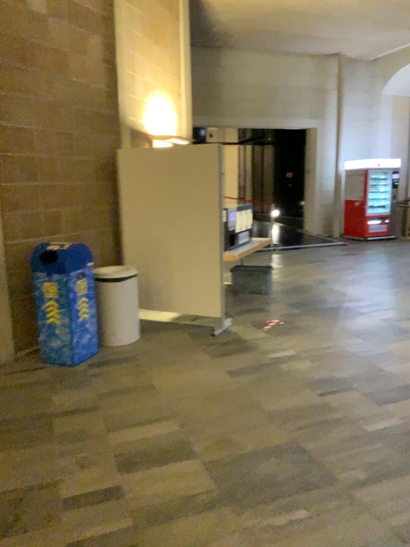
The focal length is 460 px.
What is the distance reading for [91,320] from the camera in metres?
4.13

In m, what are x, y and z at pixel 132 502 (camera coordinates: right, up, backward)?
(-0.35, -1.15, -2.25)

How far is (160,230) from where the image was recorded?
4898 millimetres

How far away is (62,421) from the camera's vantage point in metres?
3.05

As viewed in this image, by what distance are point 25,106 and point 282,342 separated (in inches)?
126

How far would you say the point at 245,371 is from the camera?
379 cm

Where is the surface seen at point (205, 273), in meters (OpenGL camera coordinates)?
(0.01, -0.06, -4.81)

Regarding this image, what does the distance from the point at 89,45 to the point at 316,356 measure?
149 inches

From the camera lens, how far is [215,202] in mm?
4707

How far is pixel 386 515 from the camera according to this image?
212 cm

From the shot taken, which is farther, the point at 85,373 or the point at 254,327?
the point at 254,327

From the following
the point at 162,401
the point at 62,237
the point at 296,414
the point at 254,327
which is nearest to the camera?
the point at 296,414

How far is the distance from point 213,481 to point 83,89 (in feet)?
12.8

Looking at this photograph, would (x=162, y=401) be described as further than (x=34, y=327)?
No

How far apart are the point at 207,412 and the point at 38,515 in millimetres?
1281

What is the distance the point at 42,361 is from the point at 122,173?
6.97 ft

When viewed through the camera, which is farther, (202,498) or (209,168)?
(209,168)

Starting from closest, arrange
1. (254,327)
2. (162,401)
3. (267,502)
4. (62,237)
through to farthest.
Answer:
(267,502) < (162,401) < (62,237) < (254,327)

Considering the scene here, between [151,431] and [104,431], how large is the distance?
0.30 m

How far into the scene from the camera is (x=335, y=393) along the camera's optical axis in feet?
11.0

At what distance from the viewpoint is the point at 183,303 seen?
4898mm

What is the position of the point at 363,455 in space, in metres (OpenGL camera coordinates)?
(0.90, -1.06, -2.59)

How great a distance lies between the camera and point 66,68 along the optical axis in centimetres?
442
